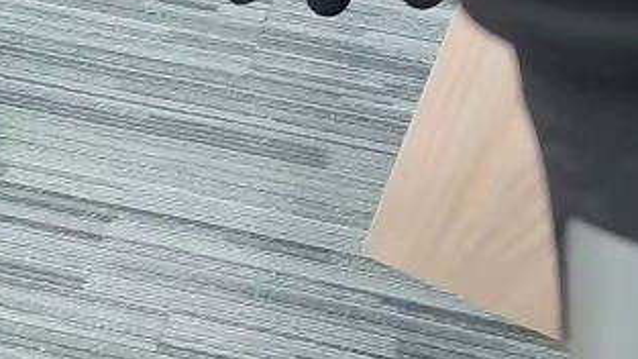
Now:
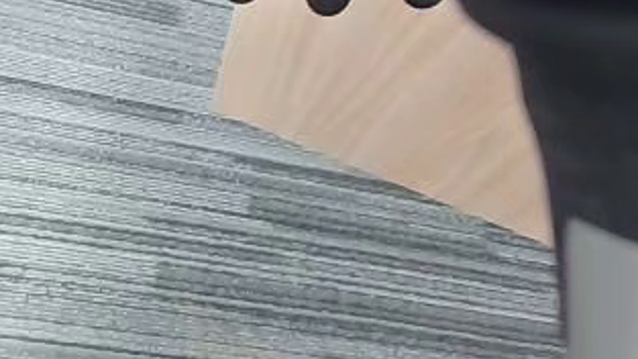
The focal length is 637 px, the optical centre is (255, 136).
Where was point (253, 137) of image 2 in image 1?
[399, 278]
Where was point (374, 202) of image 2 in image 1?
[523, 352]
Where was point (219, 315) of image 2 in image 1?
out of view
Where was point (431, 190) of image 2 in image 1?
hidden
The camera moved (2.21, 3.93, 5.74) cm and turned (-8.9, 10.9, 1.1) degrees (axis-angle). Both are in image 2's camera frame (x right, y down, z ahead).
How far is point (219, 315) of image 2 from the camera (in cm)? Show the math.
In image 1: out of view, so can't triangulate
Depth by eye ≈ 47.9 cm
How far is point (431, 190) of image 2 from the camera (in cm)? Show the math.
In image 1: hidden, so can't triangulate
Depth by eye ≈ 55.1 cm
